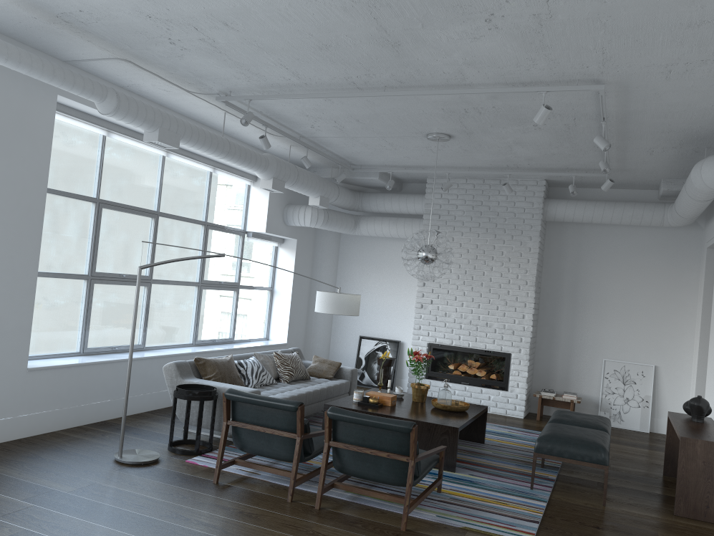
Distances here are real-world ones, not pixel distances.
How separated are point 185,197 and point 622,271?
68.0 ft

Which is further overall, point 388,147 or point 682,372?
point 682,372

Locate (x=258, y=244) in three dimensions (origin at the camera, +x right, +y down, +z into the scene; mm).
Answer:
(-6495, -1543, 42004)

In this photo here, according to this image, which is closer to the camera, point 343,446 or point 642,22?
point 642,22

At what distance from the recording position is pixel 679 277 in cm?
841

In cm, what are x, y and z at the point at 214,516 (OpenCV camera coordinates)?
(-91, 159, 406)

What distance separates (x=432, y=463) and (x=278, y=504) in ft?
3.89

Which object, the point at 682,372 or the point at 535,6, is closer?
the point at 535,6

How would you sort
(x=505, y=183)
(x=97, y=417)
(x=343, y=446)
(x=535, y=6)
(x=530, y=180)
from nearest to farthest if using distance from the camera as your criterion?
1. (x=535, y=6)
2. (x=343, y=446)
3. (x=97, y=417)
4. (x=505, y=183)
5. (x=530, y=180)

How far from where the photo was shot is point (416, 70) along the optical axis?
4834 mm

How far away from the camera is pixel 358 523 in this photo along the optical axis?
4.18 meters

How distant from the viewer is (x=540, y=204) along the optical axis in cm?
856

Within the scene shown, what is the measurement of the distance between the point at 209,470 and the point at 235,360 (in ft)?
6.23

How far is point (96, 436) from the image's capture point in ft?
18.4

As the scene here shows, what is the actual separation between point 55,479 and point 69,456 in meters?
0.58

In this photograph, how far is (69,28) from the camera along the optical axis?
15.2ft

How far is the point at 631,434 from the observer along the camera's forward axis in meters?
8.12

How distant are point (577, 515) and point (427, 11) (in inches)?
147

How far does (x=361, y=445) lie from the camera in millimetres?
4364

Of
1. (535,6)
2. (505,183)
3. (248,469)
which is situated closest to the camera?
(535,6)

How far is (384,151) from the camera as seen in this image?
780 cm

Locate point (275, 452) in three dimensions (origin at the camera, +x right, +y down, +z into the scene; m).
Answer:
(-0.60, 1.35, 4.66)

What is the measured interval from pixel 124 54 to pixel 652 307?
710 centimetres
